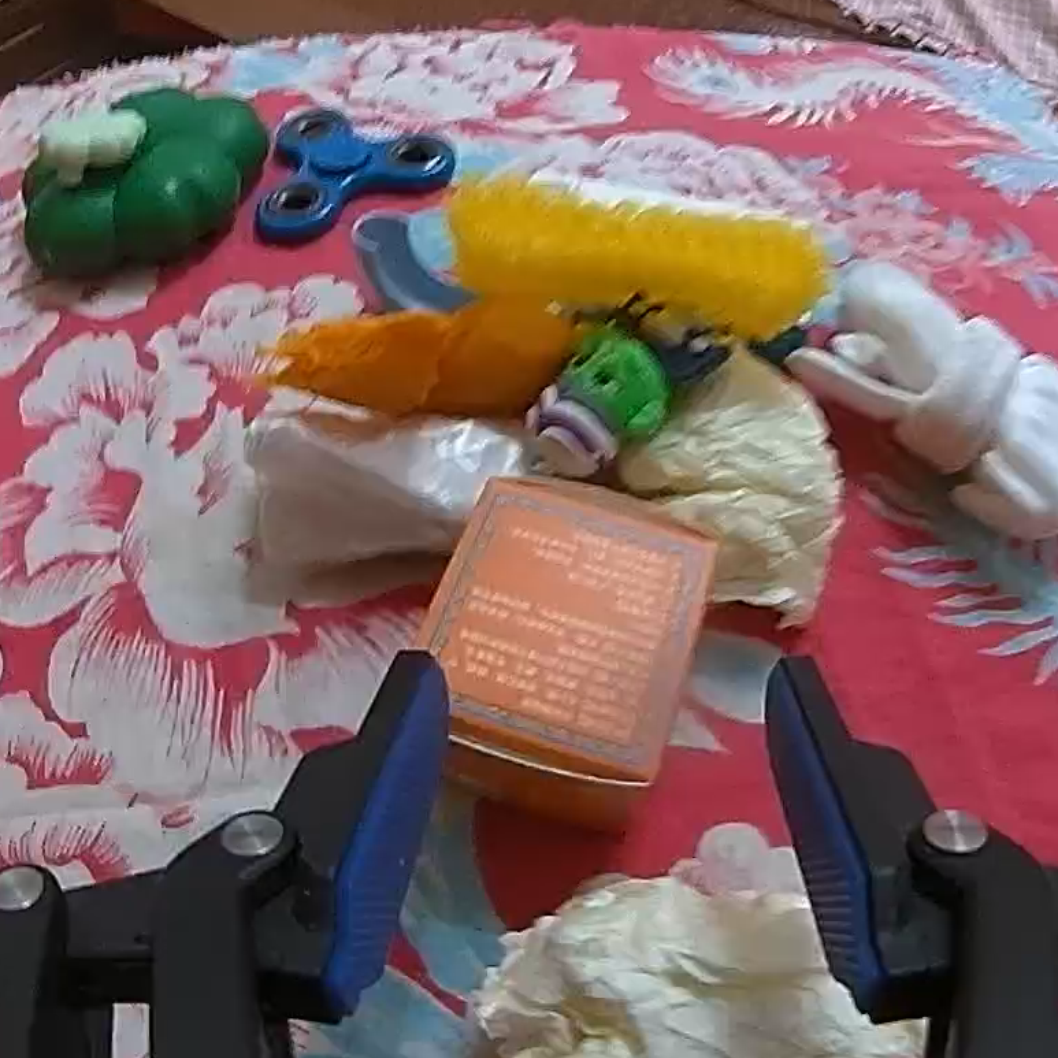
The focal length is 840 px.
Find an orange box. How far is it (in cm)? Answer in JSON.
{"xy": [561, 624], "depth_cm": 13.5}
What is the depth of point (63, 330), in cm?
22.3
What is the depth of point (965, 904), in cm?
6.6
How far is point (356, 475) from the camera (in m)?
0.17
